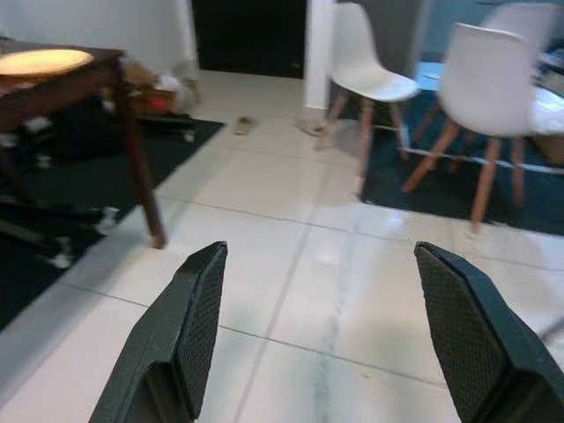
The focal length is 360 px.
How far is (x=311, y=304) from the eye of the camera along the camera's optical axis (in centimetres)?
106.7

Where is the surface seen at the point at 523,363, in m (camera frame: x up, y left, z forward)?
(-0.029, -0.044, 0.065)

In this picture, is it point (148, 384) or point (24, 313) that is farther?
point (24, 313)

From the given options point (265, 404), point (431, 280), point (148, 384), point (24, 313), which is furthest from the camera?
point (24, 313)

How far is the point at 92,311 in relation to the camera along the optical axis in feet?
3.51

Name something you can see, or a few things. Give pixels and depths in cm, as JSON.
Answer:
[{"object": "plate", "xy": [43, 63], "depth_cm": 82.4}]

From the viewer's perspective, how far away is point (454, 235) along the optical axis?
4.348ft

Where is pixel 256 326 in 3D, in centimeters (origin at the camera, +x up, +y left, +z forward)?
(-34.2, 6.8, 101.1)

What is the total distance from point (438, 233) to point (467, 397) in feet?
4.51

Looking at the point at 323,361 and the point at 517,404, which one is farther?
the point at 323,361

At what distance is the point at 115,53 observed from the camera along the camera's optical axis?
2.987 feet

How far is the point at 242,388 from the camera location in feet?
2.86

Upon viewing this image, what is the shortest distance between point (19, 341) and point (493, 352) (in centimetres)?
124.6

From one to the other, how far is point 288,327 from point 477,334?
98.1cm

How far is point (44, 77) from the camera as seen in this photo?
75.4cm

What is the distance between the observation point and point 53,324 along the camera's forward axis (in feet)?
3.39

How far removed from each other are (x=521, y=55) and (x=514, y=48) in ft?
0.09

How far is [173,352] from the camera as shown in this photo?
0.07m
